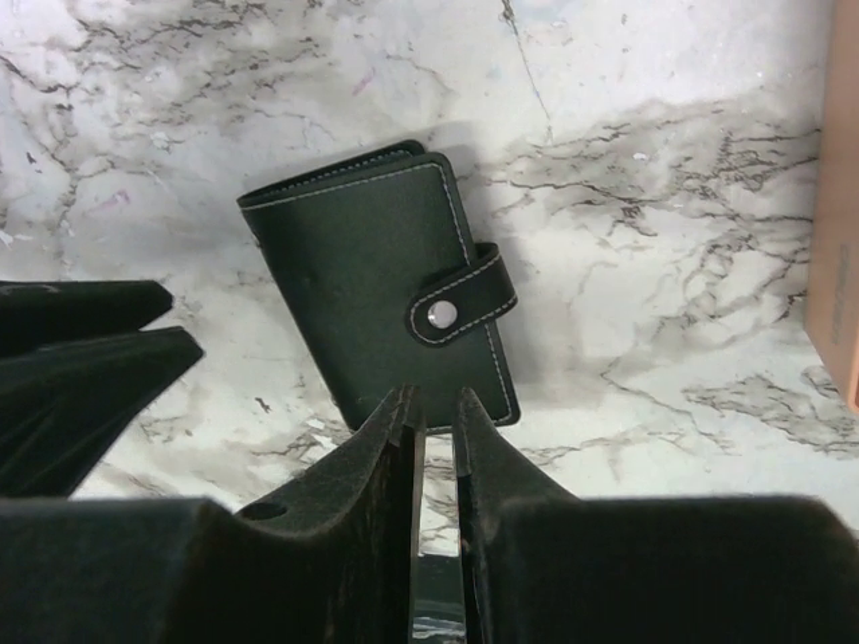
- What about the card holder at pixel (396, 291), within 3 cm of the jaw tips?
- nope
